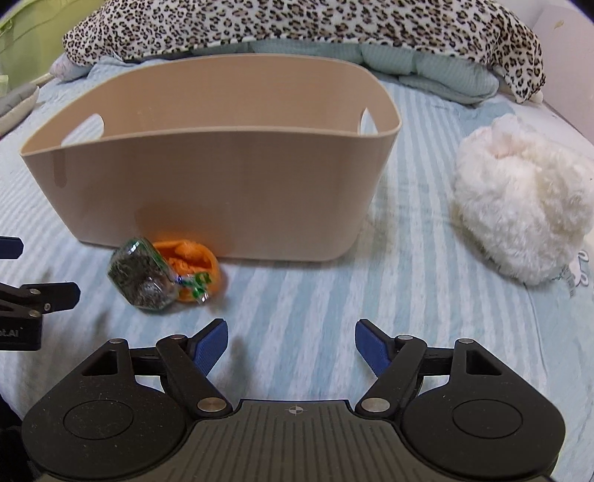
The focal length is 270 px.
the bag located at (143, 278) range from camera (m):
0.159
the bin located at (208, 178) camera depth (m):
0.138
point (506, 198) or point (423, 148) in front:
point (506, 198)
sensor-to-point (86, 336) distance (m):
0.160
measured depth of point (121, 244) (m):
0.195
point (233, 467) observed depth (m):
0.039
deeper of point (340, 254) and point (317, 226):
point (340, 254)
